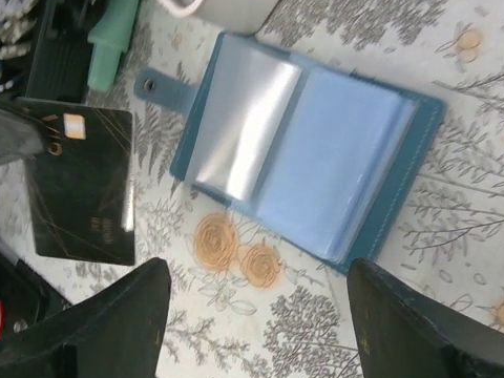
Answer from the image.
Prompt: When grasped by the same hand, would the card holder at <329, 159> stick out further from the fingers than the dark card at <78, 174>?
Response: yes

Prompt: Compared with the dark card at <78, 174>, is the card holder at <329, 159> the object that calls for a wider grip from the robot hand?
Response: yes

